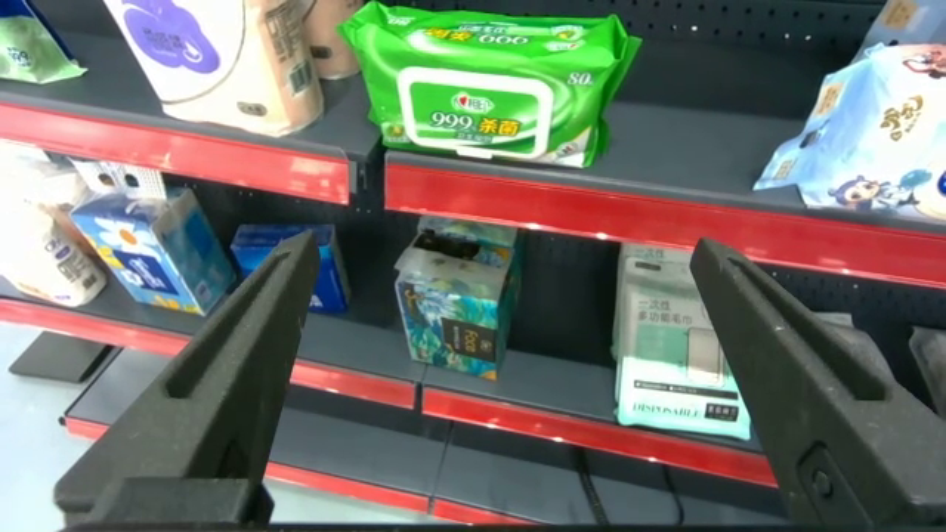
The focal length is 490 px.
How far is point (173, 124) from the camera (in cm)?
44.2
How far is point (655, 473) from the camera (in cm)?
94.5
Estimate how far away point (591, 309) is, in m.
0.79
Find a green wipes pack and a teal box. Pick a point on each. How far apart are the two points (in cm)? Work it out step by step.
Green wipes pack: pixel (494, 86), depth ≈ 34.9 cm
Teal box: pixel (152, 238), depth ≈ 64.7 cm
Difference in the image plane ≈ 45.5 cm
Depth difference = 64.7 - 34.9 = 29.8 cm
Total distance = √(difference in the image plane² + depth difference²) = √(45.5² + 29.8²) = 54.4 cm
